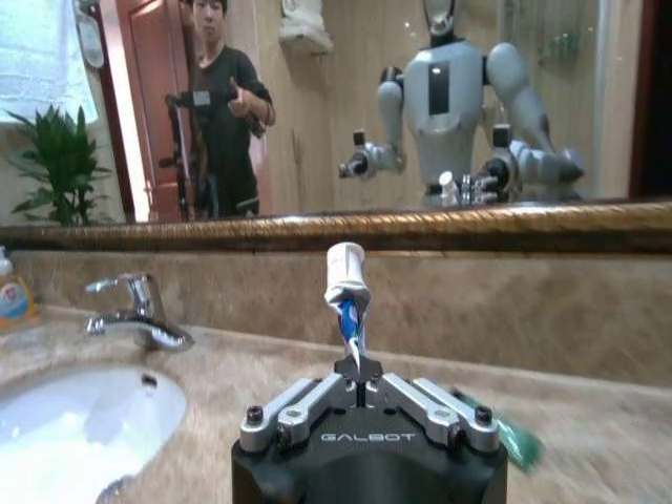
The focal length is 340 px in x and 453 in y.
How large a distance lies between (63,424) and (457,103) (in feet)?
4.103

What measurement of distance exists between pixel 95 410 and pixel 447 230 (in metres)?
0.659

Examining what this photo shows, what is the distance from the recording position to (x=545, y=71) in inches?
94.66

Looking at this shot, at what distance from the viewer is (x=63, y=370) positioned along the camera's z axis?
0.696 meters

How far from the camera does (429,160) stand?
124.6 centimetres

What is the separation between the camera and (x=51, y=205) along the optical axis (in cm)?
112.2

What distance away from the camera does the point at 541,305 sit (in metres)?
0.456

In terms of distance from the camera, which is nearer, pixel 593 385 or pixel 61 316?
pixel 593 385

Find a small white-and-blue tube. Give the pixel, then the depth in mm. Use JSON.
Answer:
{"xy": [349, 305], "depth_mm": 235}

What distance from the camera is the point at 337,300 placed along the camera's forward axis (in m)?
0.239

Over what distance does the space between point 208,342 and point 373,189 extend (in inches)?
82.32

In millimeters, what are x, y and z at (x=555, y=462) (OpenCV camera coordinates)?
(223, 156, 350)

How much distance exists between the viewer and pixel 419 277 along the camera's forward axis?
1.704ft

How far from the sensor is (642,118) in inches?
49.55

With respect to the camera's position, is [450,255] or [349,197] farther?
[349,197]

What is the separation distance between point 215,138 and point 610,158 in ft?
6.159

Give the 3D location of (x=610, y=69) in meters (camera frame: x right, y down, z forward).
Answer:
(1.271, -0.669, 1.587)

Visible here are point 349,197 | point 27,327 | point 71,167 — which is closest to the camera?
point 27,327
